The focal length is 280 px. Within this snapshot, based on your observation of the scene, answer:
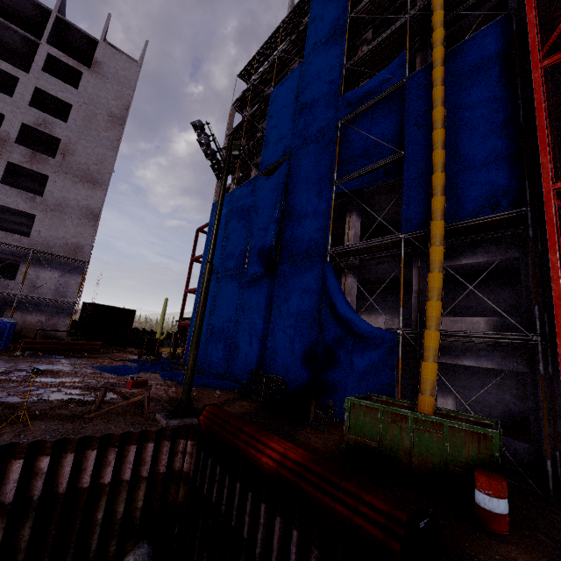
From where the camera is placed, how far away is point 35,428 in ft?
25.3

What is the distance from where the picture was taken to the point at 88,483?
741 centimetres

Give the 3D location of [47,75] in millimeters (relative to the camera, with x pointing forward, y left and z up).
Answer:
(27047, 22440, 19736)

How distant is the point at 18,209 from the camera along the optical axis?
978 inches

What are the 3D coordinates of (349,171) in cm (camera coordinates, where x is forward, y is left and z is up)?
(1552, -381, 604)

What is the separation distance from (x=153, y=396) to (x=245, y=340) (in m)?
6.94

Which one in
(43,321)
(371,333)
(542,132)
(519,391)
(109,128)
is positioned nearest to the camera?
(542,132)

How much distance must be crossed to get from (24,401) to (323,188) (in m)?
16.2

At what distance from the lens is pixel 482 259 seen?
1095cm

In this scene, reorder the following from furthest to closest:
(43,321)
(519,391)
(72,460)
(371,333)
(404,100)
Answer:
(43,321), (404,100), (519,391), (371,333), (72,460)

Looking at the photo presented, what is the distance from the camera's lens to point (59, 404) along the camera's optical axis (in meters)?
9.80

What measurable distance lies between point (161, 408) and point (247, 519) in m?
6.19

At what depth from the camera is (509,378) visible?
12.6 m

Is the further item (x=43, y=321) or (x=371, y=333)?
(x=43, y=321)

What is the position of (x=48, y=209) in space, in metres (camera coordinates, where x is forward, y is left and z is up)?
(26.17, 21.63, 6.58)

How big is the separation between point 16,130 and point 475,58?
34794 mm

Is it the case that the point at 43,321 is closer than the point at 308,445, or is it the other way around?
the point at 308,445

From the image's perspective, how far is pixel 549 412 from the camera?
28.1 feet

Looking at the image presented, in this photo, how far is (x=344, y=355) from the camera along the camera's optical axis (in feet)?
40.0

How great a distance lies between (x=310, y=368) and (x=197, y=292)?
52.4 feet

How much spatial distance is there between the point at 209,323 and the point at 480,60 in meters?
21.9

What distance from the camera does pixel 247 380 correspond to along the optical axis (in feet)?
57.2

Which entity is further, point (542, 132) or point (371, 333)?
point (371, 333)
